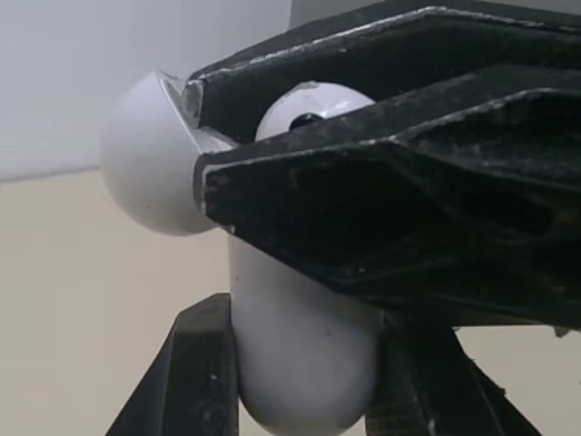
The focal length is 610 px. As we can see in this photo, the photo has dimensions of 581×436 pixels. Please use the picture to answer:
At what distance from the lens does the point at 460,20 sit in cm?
7.3

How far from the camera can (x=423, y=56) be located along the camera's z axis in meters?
0.074

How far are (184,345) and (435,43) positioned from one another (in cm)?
4.6

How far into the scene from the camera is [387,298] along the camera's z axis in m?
0.064

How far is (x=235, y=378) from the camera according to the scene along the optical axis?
0.070 metres

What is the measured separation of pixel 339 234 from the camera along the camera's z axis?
0.202 ft

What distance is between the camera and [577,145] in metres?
0.060

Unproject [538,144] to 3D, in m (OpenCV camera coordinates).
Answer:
(0.024, -0.007, 0.060)

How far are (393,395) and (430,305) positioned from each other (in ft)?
0.044

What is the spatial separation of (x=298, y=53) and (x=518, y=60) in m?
0.026

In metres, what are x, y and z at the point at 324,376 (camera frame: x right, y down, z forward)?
(0.004, 0.019, 0.073)

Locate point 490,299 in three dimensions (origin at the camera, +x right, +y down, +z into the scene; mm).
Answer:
(21, 9, 64)

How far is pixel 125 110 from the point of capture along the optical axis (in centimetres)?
7.1

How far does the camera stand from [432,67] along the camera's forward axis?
75 millimetres

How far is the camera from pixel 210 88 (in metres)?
0.071

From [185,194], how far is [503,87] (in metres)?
0.035
